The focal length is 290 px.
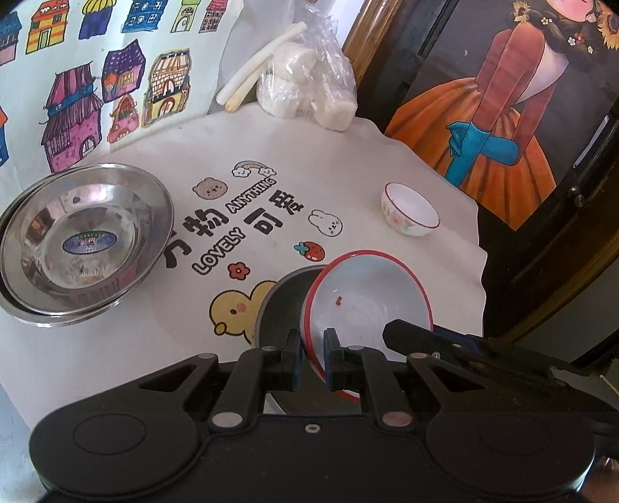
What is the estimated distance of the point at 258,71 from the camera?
1.360ft

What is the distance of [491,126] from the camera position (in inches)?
27.20

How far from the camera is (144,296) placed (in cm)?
18.9

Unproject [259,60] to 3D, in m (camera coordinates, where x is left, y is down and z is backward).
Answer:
(0.091, -0.356, -0.402)

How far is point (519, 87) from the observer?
570 millimetres

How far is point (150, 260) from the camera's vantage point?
0.568 ft

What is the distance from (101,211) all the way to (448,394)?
27.3cm

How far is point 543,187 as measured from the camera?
723 mm

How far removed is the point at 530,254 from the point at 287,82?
1.043m

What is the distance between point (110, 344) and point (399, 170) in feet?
1.724

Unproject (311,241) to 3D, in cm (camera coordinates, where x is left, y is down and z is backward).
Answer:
(0.1, -2.6, -29.7)

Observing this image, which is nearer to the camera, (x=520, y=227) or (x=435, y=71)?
(x=435, y=71)

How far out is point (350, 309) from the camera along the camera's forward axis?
174 millimetres

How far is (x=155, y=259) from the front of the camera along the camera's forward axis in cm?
17.3

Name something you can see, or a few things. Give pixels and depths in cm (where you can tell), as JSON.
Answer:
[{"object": "grey metal bowl", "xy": [284, 305]}, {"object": "cloth-covered table", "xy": [474, 249], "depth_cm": 42.1}, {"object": "small white bowl", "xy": [412, 215]}]

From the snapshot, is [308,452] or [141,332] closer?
[308,452]

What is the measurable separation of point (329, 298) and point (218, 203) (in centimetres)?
17.6

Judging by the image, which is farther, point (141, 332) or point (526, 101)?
point (526, 101)
